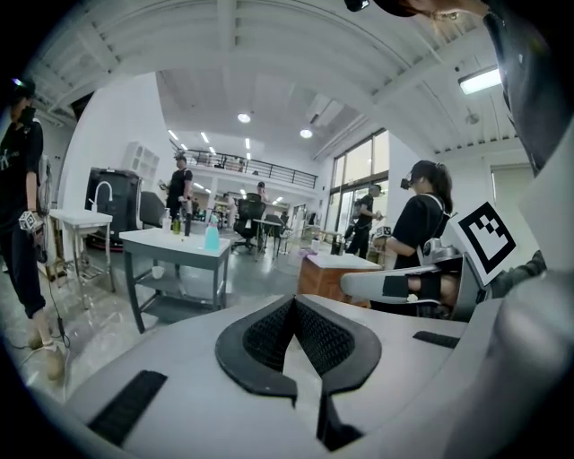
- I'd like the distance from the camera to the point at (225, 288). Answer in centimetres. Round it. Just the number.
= 106
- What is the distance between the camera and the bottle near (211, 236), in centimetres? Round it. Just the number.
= 70
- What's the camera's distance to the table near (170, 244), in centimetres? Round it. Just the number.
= 61
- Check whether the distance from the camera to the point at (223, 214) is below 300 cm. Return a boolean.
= false
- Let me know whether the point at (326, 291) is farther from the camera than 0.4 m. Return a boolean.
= true
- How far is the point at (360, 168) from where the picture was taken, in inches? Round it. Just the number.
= 177
